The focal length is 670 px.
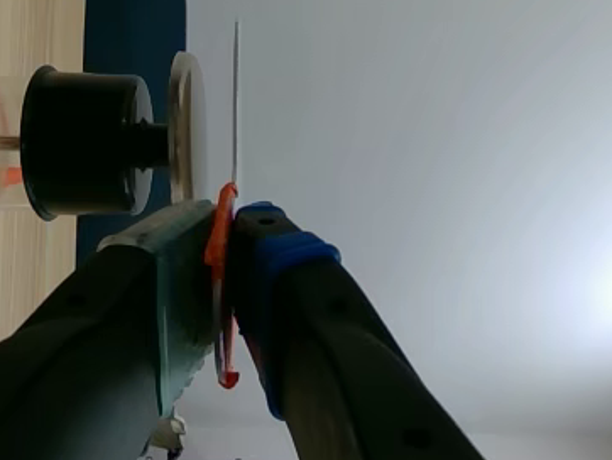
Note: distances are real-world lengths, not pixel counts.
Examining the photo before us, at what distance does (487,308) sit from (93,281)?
1941 millimetres

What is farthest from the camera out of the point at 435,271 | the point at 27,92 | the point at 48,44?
the point at 435,271

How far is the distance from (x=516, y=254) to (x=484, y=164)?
0.361 m

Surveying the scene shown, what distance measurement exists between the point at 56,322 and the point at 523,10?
1.244 metres

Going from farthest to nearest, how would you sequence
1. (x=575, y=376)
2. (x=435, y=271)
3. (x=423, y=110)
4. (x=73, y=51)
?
1. (x=575, y=376)
2. (x=435, y=271)
3. (x=423, y=110)
4. (x=73, y=51)

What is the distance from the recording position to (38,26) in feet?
1.442

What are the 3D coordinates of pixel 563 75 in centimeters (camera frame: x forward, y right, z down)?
(128.7, 50.3, -30.3)

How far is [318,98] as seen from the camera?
1.332 metres

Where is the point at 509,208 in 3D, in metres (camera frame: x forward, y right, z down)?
(1.588, 0.485, -0.051)

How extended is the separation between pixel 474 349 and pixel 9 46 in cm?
195.5

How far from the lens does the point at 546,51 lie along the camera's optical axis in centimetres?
124.6

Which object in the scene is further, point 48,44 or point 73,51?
point 73,51

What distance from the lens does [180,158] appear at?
155 mm

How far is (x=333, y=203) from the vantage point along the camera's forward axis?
5.190 feet

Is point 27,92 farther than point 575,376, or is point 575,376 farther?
point 575,376

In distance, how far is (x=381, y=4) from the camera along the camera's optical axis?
1172 mm

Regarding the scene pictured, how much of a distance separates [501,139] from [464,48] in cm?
25.7

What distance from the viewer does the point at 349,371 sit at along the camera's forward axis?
7.8 cm

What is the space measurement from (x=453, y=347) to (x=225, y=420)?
0.985 meters

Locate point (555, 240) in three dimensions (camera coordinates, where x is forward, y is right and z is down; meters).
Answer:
(1.682, 0.629, 0.027)

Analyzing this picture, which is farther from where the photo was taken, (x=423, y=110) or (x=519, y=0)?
(x=423, y=110)

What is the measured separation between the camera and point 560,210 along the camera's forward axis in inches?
62.66

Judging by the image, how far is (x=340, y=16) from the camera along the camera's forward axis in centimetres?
119.0
